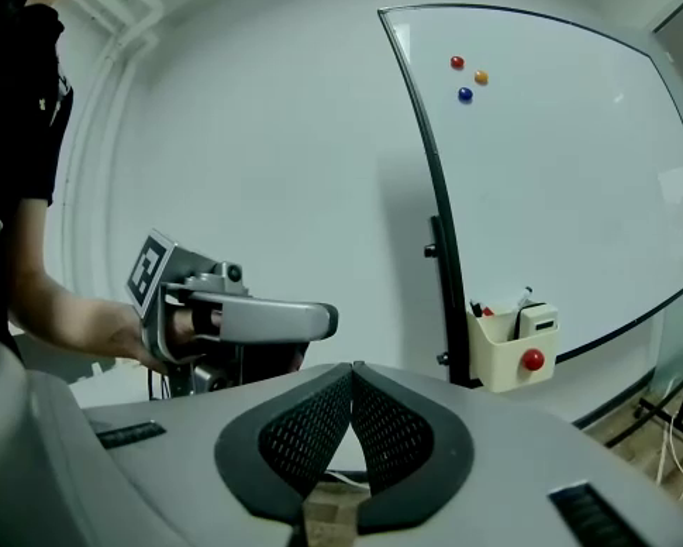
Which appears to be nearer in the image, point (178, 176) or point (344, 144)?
point (344, 144)

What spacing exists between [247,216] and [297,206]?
23.1 cm

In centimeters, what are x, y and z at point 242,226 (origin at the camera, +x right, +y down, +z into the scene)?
(-41.3, -19.2, 83.9)

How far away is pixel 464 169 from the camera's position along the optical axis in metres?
0.31

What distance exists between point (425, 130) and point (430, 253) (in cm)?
22.1

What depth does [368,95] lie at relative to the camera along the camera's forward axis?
0.69 meters

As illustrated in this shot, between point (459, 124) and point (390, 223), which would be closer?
point (459, 124)

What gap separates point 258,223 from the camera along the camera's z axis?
82.1cm

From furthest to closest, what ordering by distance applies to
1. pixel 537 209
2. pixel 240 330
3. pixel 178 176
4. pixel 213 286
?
pixel 178 176
pixel 537 209
pixel 213 286
pixel 240 330

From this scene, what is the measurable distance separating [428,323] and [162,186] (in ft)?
4.89

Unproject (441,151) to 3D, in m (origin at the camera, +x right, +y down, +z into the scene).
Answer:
(0.172, -0.210, 0.312)

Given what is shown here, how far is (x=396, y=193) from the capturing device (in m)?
0.70

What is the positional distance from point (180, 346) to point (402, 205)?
718 millimetres

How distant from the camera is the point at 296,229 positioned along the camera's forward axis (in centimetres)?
79.0

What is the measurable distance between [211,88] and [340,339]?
4.783ft

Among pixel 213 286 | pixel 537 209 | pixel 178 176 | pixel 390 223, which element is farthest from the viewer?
pixel 178 176

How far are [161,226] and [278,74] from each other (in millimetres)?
985

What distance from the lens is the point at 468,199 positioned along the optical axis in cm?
31.1

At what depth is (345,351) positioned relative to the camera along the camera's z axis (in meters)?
0.79

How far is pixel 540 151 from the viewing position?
266mm

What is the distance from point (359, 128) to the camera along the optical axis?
0.71m

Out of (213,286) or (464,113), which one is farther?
(464,113)

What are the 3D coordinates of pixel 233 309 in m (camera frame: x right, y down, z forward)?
(-0.074, 0.025, 0.138)
